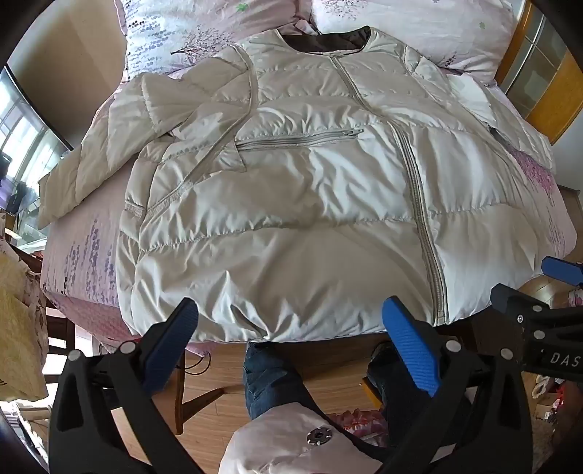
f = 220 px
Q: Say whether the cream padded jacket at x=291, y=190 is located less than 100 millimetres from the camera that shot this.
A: No.
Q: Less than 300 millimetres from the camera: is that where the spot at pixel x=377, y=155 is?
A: Yes.
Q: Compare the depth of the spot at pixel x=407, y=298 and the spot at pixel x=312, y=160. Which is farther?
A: The spot at pixel x=312, y=160.
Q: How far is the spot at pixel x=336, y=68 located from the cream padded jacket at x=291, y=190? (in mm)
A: About 289 millimetres.
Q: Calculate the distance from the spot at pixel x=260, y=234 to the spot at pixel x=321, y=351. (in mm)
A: About 919 millimetres.
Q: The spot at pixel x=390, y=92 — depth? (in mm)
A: About 260 millimetres.
